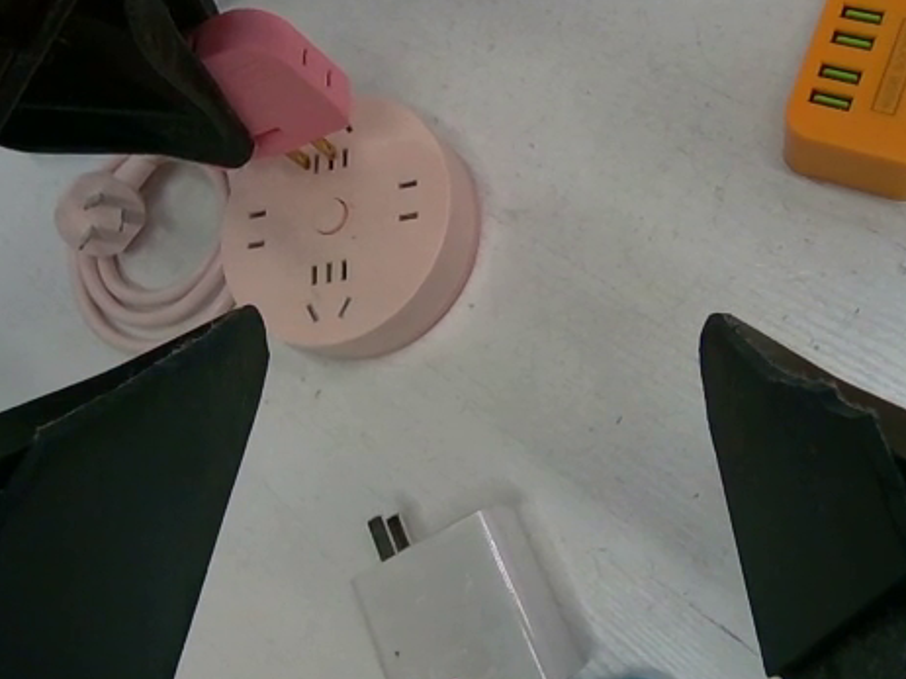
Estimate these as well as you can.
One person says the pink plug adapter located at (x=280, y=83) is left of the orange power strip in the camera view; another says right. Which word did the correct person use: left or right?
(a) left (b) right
a

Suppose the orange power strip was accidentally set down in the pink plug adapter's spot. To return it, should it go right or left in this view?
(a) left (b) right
b

